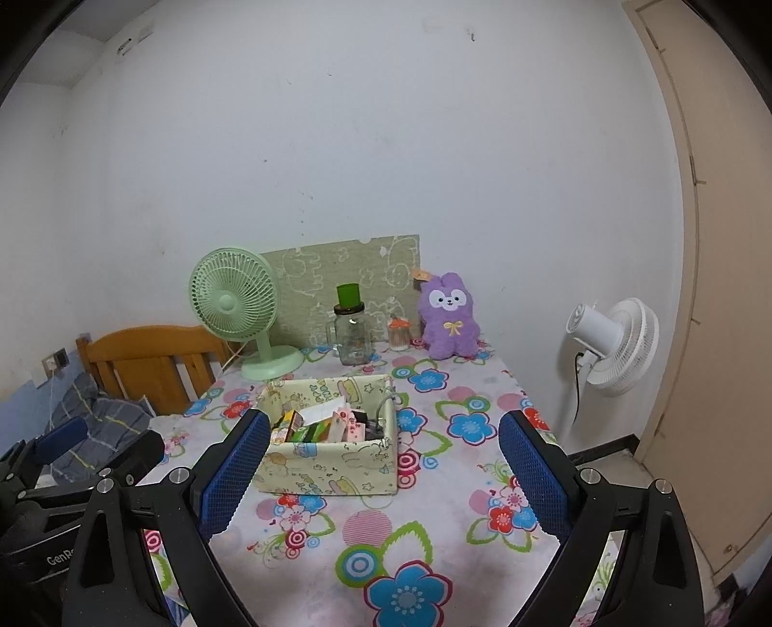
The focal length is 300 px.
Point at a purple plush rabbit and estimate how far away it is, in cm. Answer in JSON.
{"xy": [451, 332], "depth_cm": 66.6}
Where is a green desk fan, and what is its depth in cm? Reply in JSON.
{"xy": [234, 290], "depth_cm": 55.1}
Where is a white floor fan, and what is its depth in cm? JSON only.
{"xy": [620, 340], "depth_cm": 60.2}
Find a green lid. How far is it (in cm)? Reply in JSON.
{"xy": [350, 297], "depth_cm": 65.8}
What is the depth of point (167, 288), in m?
0.773
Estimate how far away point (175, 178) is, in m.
0.652
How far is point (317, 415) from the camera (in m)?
0.411
